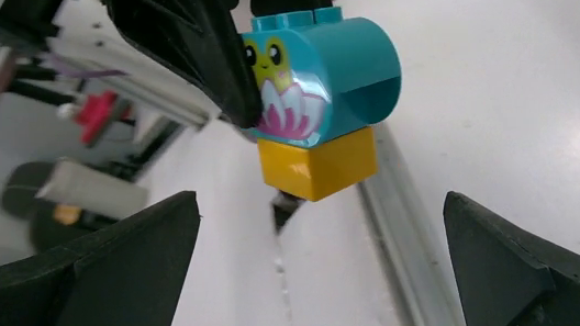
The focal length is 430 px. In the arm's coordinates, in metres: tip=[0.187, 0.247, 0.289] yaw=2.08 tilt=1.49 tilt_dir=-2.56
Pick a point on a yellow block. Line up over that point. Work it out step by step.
Yellow block: at (316, 172)
Spot straight below the gripper: (320, 200)
Error right in the picture ≈ 0.004 m
Error up in the picture ≈ 0.007 m
Picture right, in the arm's axes = (cos(yaw), sin(yaw)) = (cos(2.08), sin(2.08)) = (-0.487, 0.873)
Picture up, in the arm's axes = (-sin(yaw), cos(yaw)) = (-0.873, -0.487)
Move = error right · picture right + error up · picture up = 0.004 · (-0.487, 0.873) + 0.007 · (-0.873, -0.487) = (-0.008, 0.000) m
Goal = tip + move = (0.187, 0.247) + (-0.008, 0.000) = (0.179, 0.247) m
Distance to move = √((-0.008)² + 0.000²) = 0.008 m
Lined up before the move (within 0.02 m)? 0.008 < 0.02, so yes
